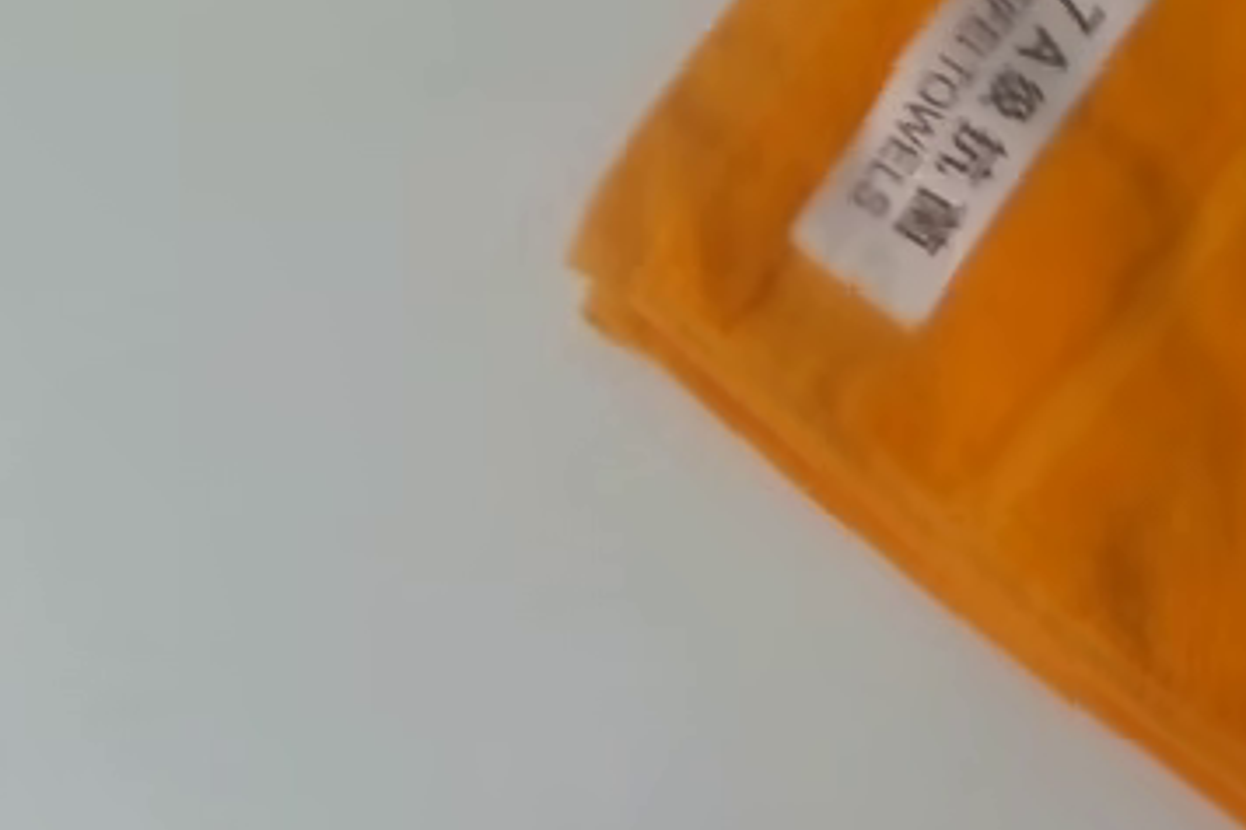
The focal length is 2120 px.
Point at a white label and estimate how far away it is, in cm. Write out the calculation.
Pixel: (988, 85)
Edges: (900, 60), (1038, 157)
Apparent size = √((1038 - 900)² + (157 - 60)²) = 169 px
Actual size ≈ 3.1 cm
Depth = focal length · actual size / apparent size = 2120 · 3.1 / 169 = 38.9 cm
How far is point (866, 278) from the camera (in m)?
0.39
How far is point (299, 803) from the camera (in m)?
0.39
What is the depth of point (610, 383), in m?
0.40
